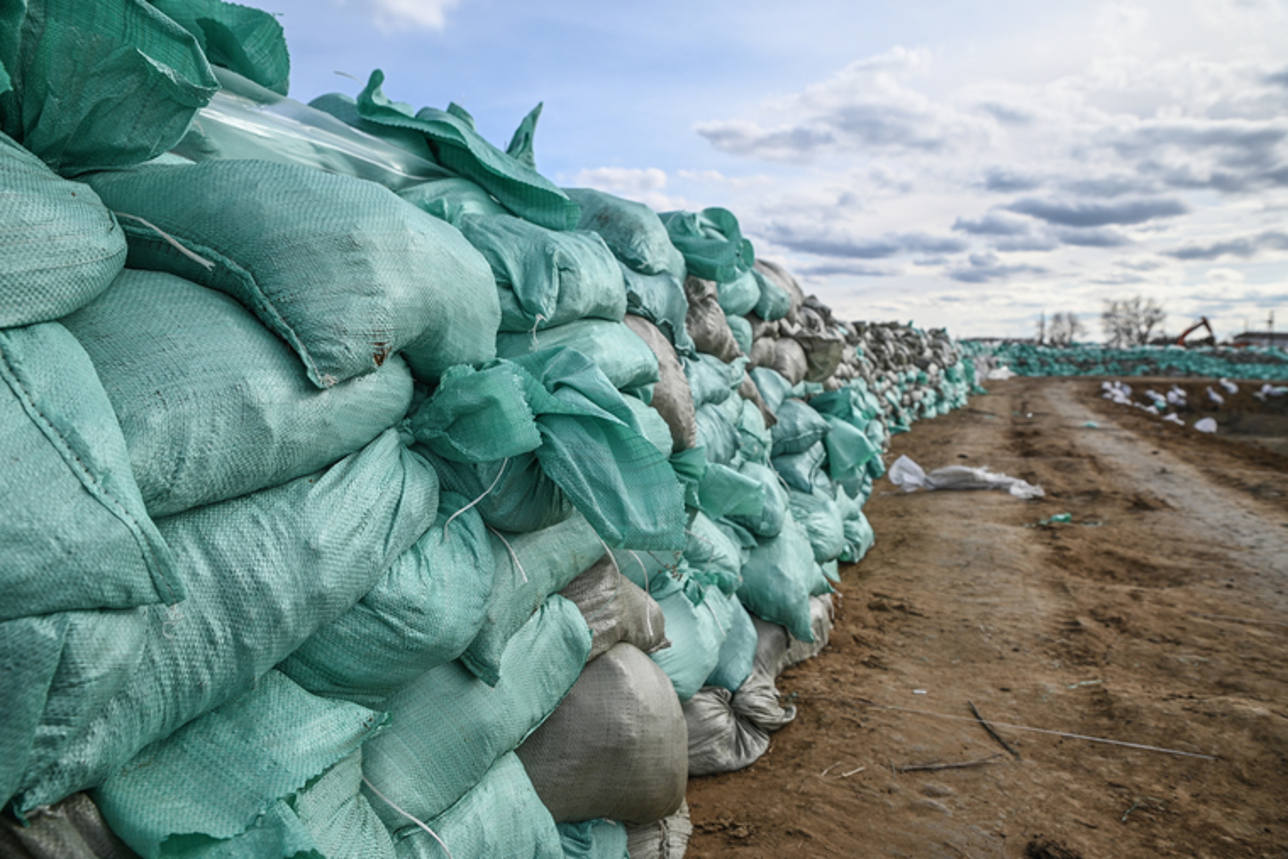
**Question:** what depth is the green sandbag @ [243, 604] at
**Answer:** 0.84 m.

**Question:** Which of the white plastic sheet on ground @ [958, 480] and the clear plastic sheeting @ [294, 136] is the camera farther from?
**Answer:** The white plastic sheet on ground.

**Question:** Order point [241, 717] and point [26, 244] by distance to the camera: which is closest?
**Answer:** Point [26, 244].

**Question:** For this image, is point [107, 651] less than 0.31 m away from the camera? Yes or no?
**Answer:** No.

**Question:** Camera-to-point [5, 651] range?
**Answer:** 0.66 m.

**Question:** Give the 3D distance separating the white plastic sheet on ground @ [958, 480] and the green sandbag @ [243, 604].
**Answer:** 4.33 m.

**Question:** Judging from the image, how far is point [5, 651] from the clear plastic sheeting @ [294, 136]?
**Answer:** 0.86 m.

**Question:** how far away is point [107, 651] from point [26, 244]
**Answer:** 0.34 m.

